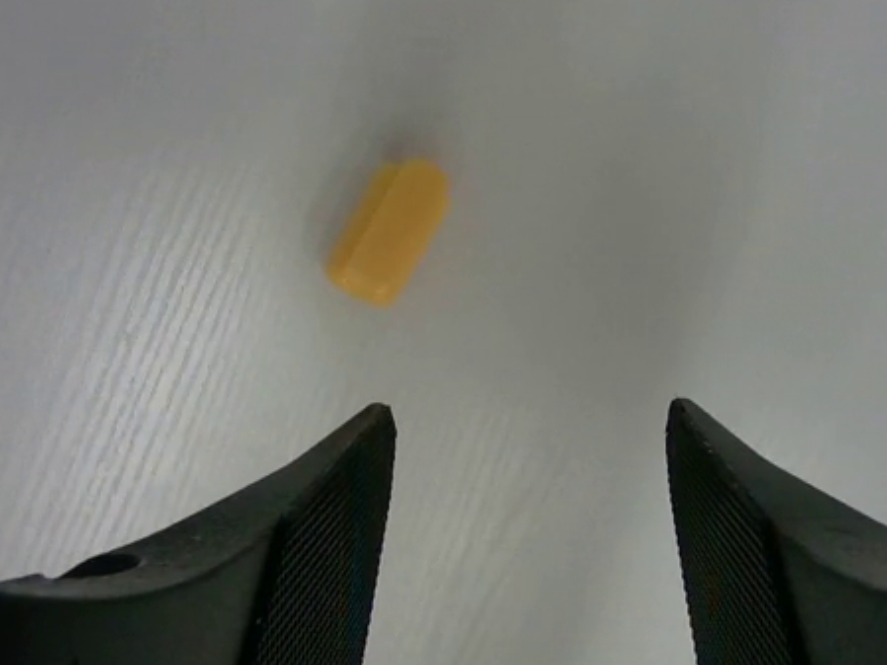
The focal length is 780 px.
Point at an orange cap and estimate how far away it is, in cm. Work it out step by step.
Pixel: (388, 231)
Endpoints: (353, 296), (427, 159)
Size in the image = sqrt((427 - 353)^2 + (296 - 159)^2) = 156 px
True size: about 4.6 cm
Distance = focal length * true size / size in the image = 780 * 4.6 / 156 = 23.0 cm
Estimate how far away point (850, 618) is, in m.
0.062
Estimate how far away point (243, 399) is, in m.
0.236
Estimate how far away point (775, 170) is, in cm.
26.8
